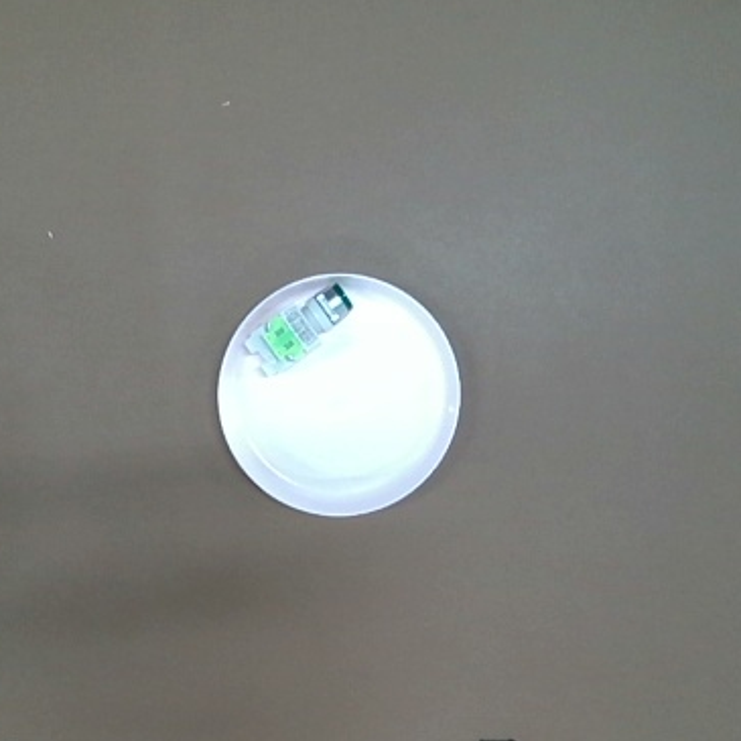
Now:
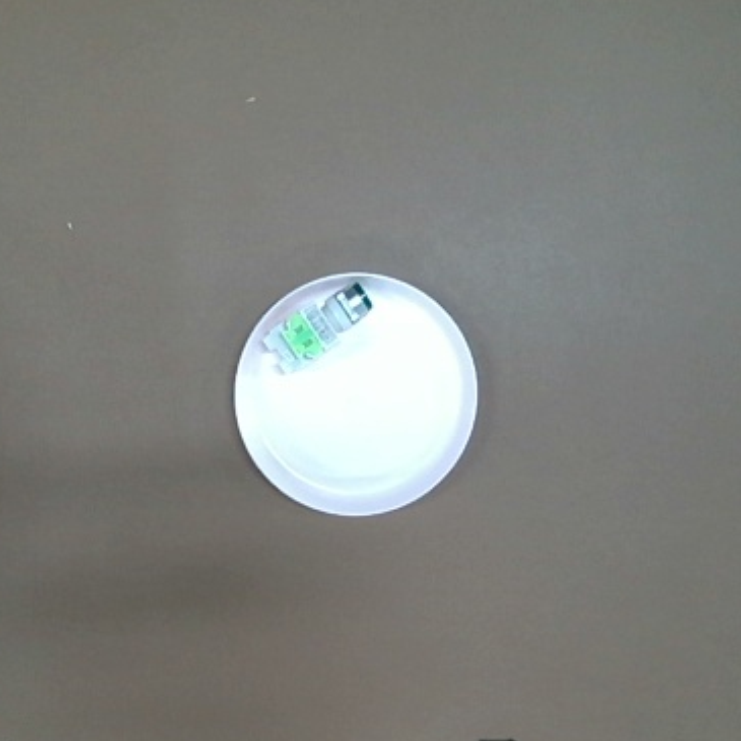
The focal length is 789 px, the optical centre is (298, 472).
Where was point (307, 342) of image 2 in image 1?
[288, 344]
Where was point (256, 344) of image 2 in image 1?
[238, 347]
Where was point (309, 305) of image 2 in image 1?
[289, 307]
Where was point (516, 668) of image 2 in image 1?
[508, 665]
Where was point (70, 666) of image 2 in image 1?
[63, 673]
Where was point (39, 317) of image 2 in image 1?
[22, 327]
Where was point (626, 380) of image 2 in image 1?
[610, 373]
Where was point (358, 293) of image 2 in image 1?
[337, 294]
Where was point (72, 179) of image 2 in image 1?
[50, 188]
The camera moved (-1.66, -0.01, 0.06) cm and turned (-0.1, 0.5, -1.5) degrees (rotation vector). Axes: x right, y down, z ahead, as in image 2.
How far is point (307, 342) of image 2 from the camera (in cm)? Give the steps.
Same point in image 1: (288, 344)
Lens distortion: small
With the camera's turn undone = (288, 344) rotated by (0.1, -0.5, 1.5) degrees = (284, 342)
Parallax in x = 284 - 307 = -23 px
Pixels from centre = 284 - 298 = -14 px
Depth = (focal length · move right - pixels from centre · move ahead) / parallax = (789 · (-1.66) - (-14) · 0.06) / (-23) = (-1309.74 - (-0.84)) / (-23) = -1308.9 / (-23) = 56.9 cm
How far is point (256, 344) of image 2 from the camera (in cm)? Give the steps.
Same point in image 1: (238, 347)
Lens distortion: small
With the camera's turn undone = (238, 347) rotated by (0.1, -0.5, 1.5) degrees = (234, 344)
Parallax in x = 234 - 256 = -22 px
Pixels from centre = 234 - 298 = -64 px
Depth = (focal length · move right - pixels from centre · move ahead) / parallax = (789 · (-1.66) - (-64) · 0.06) / (-22) = (-1309.74 - (-3.84)) / (-22) = -1305.9 / (-22) = 59.4 cm
